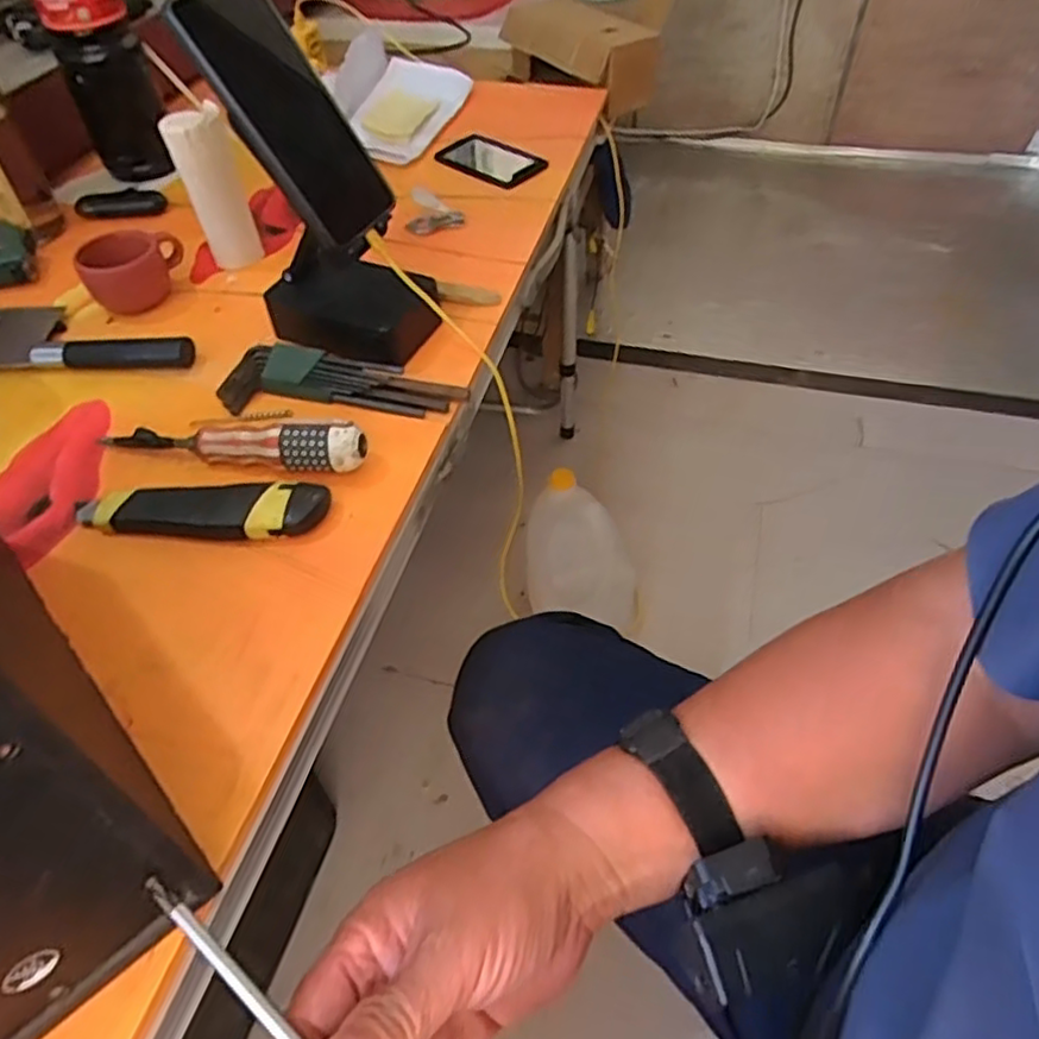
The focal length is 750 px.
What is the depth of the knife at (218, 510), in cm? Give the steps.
Edges: (76, 510), (330, 510)
True size across the view: about 15.8 cm
Size in pixels = 330 - 76 = 254 px
Distance from the camera = focal length * true size / size in pixels = 750 * 15.8 / 254 = 46.7 cm
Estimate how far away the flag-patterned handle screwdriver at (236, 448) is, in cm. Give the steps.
Edges: (102, 440), (368, 448)
True size across the view: about 17.7 cm
Size in pixels = sqrt((368 - 102)^2 + (448 - 440)^2) = 266 px
Distance from the camera = focal length * true size / size in pixels = 750 * 17.7 / 266 = 49.9 cm
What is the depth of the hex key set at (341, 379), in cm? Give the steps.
Edges: (215, 392), (469, 393)
True size across the view: about 18.5 cm
Size in pixels = sqrt((469 - 215)^2 + (393 - 392)^2) = 254 px
Distance from the camera = focal length * true size / size in pixels = 750 * 18.5 / 254 = 54.6 cm
